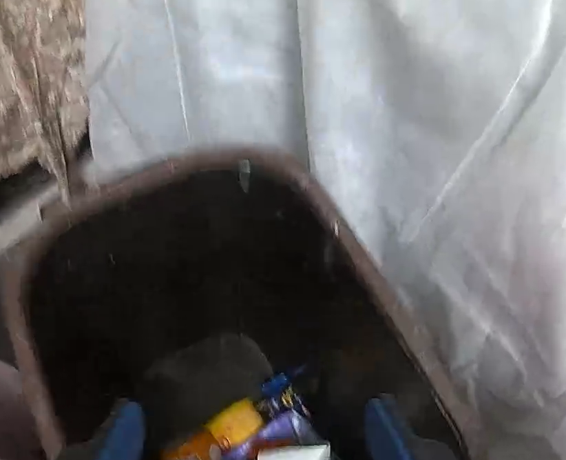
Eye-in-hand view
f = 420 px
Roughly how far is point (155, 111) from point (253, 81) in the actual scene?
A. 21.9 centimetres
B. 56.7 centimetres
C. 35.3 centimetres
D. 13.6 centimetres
D.
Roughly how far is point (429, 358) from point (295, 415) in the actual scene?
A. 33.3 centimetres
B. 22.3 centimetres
B.
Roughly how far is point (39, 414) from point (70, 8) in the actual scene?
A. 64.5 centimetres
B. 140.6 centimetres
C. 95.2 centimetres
A.
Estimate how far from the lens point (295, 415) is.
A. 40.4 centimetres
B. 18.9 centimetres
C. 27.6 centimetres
A.
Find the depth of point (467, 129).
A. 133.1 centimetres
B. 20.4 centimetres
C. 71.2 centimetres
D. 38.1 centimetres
B.
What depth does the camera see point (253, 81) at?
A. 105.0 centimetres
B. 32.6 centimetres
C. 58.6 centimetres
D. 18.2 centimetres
B.
